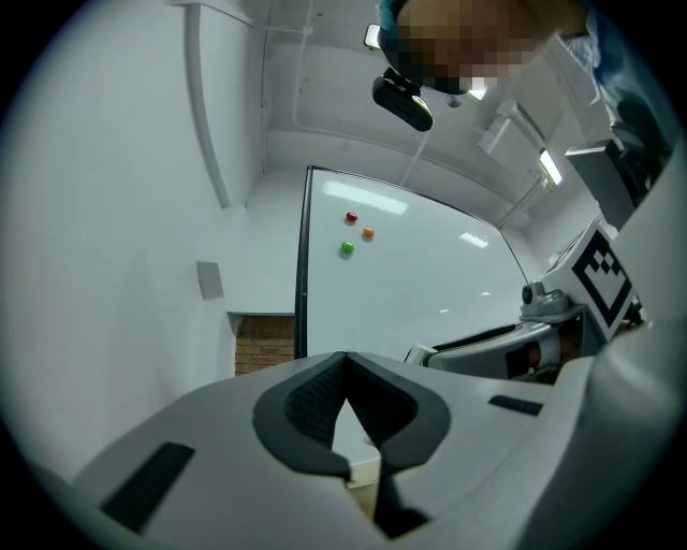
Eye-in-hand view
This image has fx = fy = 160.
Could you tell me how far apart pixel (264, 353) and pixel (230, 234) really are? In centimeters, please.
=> Straight line: 78.8 centimeters.
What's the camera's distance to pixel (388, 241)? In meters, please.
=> It's about 0.391 meters away.
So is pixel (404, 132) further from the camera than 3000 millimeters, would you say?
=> no
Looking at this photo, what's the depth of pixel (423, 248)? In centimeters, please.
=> 41.7 centimeters from the camera.
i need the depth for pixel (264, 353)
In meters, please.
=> Approximately 0.892 meters.
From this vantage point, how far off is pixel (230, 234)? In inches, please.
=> It's roughly 35.5 inches from the lens.
